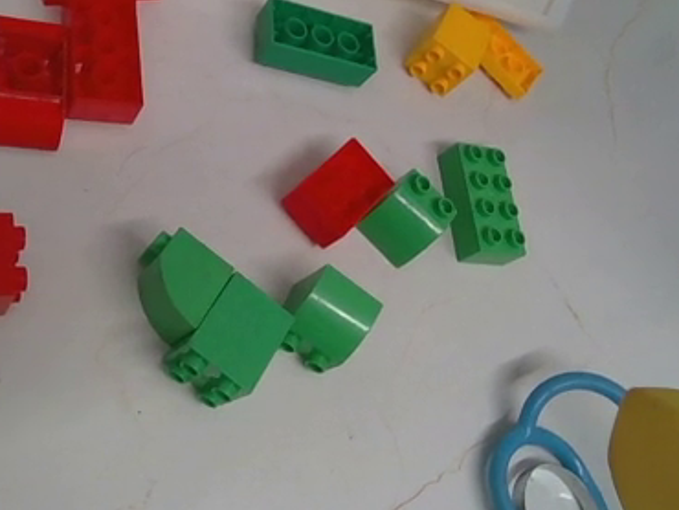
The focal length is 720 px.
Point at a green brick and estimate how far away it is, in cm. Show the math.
Location: (303, 41)
Endpoints: (257, 27), (375, 59)
Apparent span = sqrt((375 - 257)^2 + (59 - 27)^2) = 122 px
Physical span: about 6.9 cm
Distance from the camera = focal length * physical span / apparent span = 720 * 6.9 / 122 = 40.7 cm
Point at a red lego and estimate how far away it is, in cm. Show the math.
Location: (26, 74)
Endpoints: (22, 147), (33, 23)
Apparent span = sqrt((33 - 22)^2 + (147 - 23)^2) = 124 px
Physical span: about 5.6 cm
Distance from the camera = focal length * physical span / apparent span = 720 * 5.6 / 124 = 32.5 cm
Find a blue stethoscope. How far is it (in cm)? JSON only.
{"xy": [503, 487], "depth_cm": 32.8}
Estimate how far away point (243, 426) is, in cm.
30.1
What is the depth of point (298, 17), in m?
0.392
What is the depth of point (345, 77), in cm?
39.6
